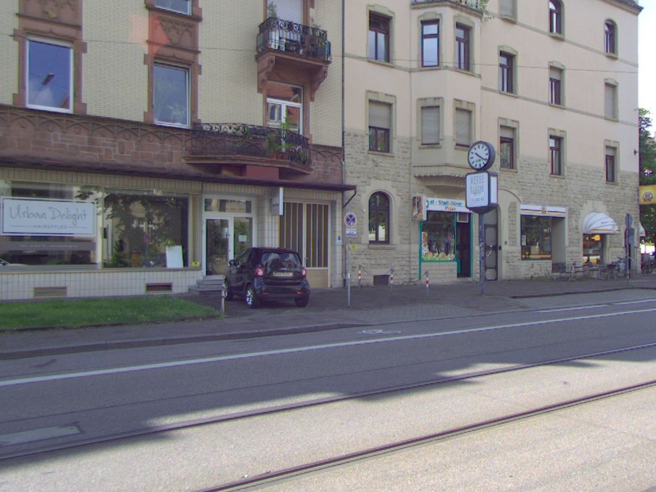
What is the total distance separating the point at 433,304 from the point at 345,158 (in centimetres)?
760

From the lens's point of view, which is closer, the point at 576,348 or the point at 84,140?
the point at 576,348

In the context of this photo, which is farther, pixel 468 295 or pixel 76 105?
pixel 468 295

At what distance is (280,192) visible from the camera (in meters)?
19.6

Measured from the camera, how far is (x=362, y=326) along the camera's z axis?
11714 millimetres

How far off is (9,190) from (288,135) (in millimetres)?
9143

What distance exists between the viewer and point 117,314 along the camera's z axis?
1142cm

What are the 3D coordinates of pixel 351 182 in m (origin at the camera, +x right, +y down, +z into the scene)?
(0.87, -2.20, 20.15)

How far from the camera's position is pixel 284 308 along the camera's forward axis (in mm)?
13827

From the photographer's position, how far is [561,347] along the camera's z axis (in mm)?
8474

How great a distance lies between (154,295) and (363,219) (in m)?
9.79

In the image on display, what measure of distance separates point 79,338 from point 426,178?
1634 centimetres

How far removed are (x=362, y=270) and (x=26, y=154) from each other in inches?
467

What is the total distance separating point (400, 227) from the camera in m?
22.6

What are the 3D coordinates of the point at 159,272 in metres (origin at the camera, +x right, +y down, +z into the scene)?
(-5.18, 0.79, 17.35)

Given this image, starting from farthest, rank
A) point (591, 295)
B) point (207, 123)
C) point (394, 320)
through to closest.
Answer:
point (591, 295)
point (207, 123)
point (394, 320)

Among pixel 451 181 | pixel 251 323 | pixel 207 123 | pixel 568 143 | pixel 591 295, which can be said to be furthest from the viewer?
pixel 568 143

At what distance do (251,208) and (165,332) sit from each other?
9.68 meters

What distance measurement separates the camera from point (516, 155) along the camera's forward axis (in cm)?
2666

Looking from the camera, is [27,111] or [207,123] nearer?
[27,111]

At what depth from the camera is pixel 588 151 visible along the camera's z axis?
30024 mm

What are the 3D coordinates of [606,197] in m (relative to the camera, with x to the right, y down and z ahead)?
(15.69, -2.63, 30.95)

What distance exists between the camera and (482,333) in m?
10.4
